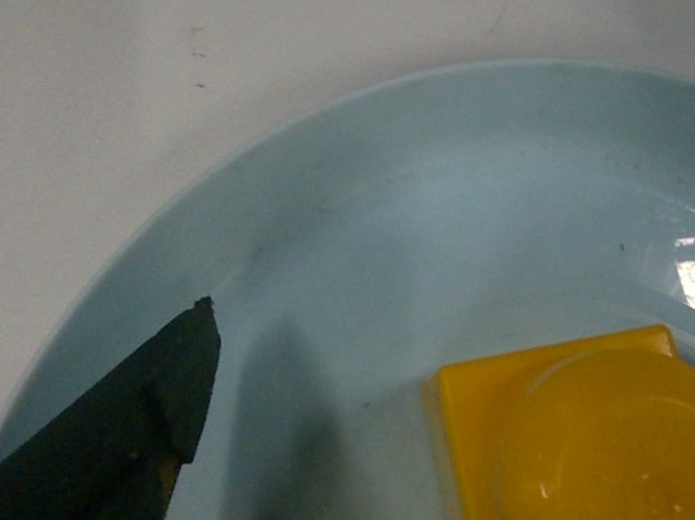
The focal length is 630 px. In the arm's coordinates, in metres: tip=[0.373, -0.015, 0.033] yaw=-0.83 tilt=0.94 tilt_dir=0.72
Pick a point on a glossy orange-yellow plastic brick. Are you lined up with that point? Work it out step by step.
Glossy orange-yellow plastic brick: at (603, 448)
Spot straight below the gripper: (460, 349)
Offset right in the picture ≈ 0.011 m
Offset up in the picture ≈ -0.017 m
Picture right, in the arm's axes = (cos(yaw), sin(yaw)) = (cos(-0.83), sin(-0.83)) = (0.675, -0.738)
Picture up, in the arm's axes = (-sin(yaw), cos(yaw)) = (0.738, 0.675)
Move = offset right × picture right + offset up × picture up = 0.011 × (0.675, -0.738) + (-0.017) × (0.738, 0.675) = (-0.005, -0.020) m
Target = tip + move = (0.373, -0.015) + (-0.005, -0.020) = (0.368, -0.035) m
Distance to move = √((-0.005)² + (-0.020)²) = 0.021 m
Lined up (within 0.02 m)? 0.021 ≥ 0.02, so no
